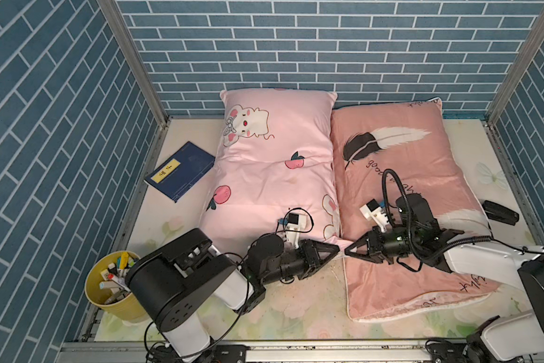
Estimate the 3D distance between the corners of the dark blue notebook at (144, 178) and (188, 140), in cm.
17.5
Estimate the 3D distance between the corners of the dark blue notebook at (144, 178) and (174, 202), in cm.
13.4
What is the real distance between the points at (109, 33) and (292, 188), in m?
0.671
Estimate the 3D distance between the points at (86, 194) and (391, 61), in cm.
92.9
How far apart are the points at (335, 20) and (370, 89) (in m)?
0.281
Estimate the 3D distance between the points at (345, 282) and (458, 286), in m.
0.280
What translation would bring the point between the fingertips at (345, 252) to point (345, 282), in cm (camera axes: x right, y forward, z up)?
0.2, 3.1, -8.5
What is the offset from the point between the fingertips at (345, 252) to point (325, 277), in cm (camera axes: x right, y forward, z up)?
-4.7, 5.1, -7.9
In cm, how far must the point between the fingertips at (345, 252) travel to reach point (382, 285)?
12.6
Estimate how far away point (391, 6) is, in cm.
95.6
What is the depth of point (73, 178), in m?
0.811
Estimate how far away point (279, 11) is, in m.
0.969
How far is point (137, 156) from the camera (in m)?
1.121
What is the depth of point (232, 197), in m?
0.870
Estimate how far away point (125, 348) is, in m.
0.781
